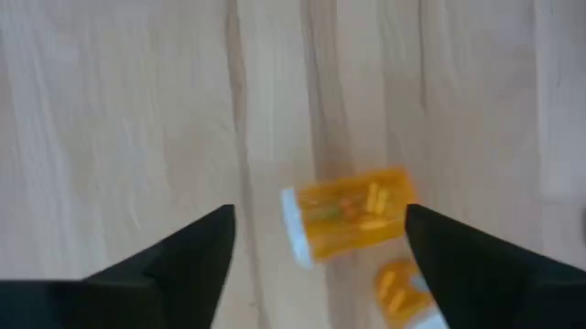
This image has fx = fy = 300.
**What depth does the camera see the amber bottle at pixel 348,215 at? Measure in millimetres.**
173 millimetres

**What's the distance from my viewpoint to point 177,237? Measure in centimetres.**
7.9 centimetres

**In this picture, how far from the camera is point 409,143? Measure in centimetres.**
18.4 centimetres

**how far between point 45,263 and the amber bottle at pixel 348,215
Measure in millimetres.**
201 millimetres

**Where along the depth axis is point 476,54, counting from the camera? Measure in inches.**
7.0 inches

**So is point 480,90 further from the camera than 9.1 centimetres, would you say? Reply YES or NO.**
YES

